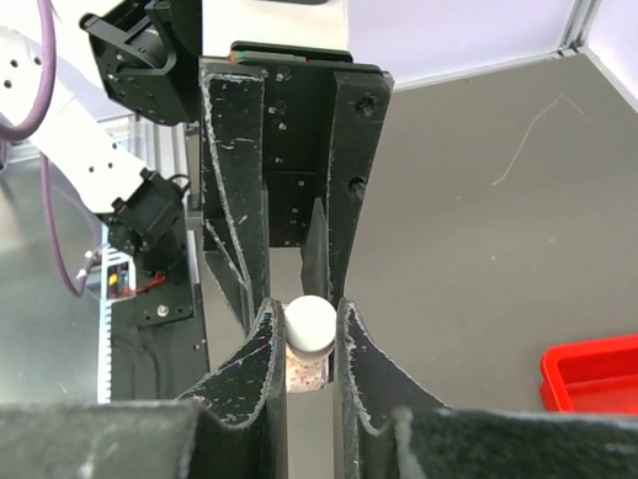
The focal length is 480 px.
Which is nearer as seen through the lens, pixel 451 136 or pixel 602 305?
pixel 602 305

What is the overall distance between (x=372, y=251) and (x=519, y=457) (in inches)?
24.08

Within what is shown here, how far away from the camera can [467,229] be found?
2.129 feet

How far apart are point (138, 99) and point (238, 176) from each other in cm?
16.4

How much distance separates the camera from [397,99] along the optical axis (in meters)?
0.806

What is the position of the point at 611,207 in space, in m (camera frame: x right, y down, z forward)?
(0.404, -0.044, 0.653)

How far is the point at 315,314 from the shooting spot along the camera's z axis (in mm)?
131

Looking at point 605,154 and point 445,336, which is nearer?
point 445,336

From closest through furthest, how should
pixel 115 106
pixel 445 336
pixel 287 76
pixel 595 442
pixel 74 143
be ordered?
pixel 595 442 → pixel 287 76 → pixel 74 143 → pixel 445 336 → pixel 115 106

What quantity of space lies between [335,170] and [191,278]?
0.477 meters

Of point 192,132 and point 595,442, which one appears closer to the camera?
point 595,442

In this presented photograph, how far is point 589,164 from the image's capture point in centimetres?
70.0

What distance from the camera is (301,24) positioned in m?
0.189

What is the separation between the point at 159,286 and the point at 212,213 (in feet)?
1.436

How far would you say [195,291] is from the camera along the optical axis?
2.047ft

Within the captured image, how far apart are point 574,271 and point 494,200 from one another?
14.3cm

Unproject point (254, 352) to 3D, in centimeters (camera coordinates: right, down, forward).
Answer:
(-1.3, 2.4, 10.0)

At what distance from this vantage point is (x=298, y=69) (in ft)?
0.601

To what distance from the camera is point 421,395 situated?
7.8 centimetres

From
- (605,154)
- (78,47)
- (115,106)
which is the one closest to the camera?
(78,47)

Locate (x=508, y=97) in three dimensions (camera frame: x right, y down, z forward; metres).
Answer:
(0.313, -0.235, 0.792)

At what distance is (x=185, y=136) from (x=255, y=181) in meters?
0.648

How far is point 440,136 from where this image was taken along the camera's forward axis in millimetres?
751
